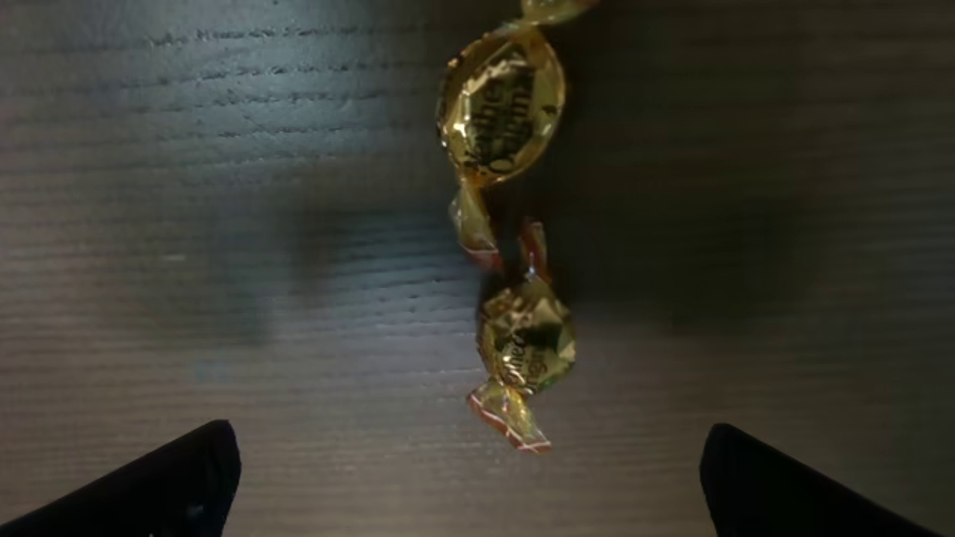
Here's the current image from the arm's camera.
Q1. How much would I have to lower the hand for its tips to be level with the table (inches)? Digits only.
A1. 1.0

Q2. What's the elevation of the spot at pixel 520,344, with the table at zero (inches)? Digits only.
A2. 0.6

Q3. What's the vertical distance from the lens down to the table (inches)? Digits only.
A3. 3.9

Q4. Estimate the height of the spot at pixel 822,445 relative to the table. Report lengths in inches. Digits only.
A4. 0.0

